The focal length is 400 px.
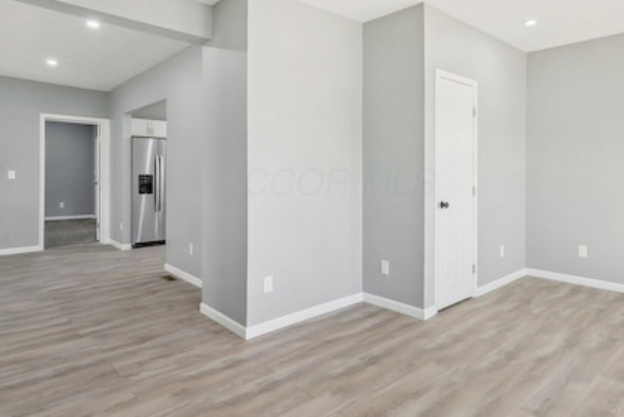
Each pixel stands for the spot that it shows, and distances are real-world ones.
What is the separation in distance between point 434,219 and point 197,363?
2152 millimetres

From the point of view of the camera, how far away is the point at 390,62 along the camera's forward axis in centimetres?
353

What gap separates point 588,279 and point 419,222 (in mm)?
2309

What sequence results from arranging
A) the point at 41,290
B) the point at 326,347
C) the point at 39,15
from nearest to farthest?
the point at 326,347 → the point at 39,15 → the point at 41,290

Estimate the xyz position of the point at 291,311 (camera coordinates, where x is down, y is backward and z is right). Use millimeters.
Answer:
(832, -3420, -151)

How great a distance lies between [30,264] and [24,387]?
375 cm

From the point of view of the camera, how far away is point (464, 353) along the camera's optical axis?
283 cm

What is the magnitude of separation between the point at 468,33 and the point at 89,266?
5.37 metres

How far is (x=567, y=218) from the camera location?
4335 millimetres

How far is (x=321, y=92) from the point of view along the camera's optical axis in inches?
137

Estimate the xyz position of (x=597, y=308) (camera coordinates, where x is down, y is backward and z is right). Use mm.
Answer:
(900, -3584, 2620)

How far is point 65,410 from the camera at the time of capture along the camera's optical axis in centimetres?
232

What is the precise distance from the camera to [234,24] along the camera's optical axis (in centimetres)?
313

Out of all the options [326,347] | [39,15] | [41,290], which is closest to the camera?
[326,347]

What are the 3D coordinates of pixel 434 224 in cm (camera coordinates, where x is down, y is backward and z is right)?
(13, -348, 108)

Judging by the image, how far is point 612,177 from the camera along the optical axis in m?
3.98

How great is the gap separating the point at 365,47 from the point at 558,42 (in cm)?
225

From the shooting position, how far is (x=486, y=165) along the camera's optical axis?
13.4 ft

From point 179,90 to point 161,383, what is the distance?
3531 millimetres

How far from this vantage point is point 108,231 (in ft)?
23.3

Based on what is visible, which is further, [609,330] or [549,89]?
[549,89]

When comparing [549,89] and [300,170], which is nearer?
[300,170]
